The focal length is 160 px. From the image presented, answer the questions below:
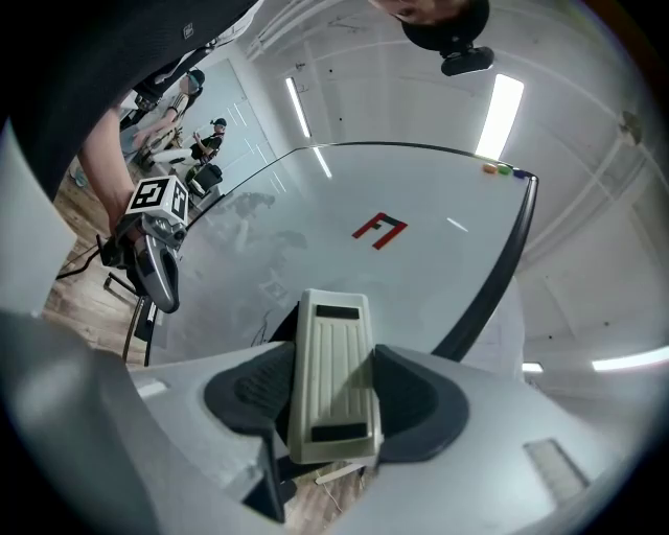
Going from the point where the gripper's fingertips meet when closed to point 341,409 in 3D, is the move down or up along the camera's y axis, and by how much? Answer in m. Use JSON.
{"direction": "down", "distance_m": 0.029}

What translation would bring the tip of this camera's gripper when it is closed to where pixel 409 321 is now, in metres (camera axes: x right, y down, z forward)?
(0.073, -0.004, 0.024)

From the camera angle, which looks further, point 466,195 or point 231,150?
point 231,150

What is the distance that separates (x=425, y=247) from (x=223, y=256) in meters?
0.406

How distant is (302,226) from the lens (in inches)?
10.70

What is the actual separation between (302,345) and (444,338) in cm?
11.5

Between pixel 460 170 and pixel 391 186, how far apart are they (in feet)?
0.508

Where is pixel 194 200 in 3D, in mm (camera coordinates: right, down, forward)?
(-3280, -1556, 2810)

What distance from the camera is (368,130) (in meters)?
2.784

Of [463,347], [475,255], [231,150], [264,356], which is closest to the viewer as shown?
[264,356]

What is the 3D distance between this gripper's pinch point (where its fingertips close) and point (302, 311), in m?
0.027

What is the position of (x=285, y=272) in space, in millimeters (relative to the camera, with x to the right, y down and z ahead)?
(-69, 8, 215)

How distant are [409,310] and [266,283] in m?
0.186

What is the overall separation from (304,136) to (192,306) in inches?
194.34

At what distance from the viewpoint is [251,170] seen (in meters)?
3.791

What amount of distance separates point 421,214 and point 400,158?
0.246 metres

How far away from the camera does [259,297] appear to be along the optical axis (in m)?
0.204

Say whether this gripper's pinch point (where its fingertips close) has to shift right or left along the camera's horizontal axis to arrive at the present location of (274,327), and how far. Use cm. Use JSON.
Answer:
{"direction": "left", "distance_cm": 6.3}

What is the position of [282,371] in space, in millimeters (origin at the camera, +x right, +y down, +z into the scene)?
(-30, 59, 77)

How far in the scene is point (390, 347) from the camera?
8.6 centimetres

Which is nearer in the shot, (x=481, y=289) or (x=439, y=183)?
(x=481, y=289)

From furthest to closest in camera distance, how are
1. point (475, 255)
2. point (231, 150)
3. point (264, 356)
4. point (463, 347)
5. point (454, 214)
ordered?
1. point (231, 150)
2. point (454, 214)
3. point (475, 255)
4. point (463, 347)
5. point (264, 356)

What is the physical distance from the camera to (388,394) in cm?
7.0

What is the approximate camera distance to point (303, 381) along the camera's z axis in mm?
81

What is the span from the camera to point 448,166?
0.257 meters

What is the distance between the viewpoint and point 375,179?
0.297 meters

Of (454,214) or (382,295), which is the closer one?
(382,295)
